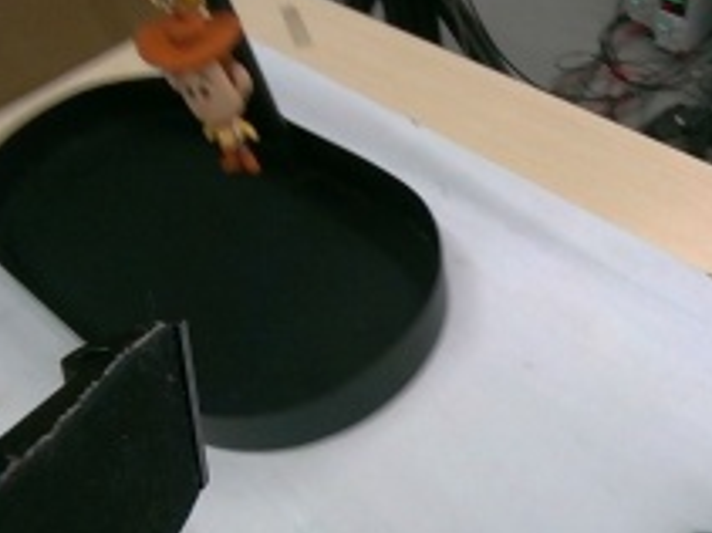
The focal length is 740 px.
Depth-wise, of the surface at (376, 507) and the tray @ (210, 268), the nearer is the surface at (376, 507).
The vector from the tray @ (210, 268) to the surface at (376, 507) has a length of 16.1cm.
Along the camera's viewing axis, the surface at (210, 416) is 29.3cm out.
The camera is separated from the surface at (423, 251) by 34.9cm.
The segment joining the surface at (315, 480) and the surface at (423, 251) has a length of 11.8cm.
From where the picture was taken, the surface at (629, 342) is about 30.4cm away.
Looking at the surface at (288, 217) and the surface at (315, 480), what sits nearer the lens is the surface at (315, 480).
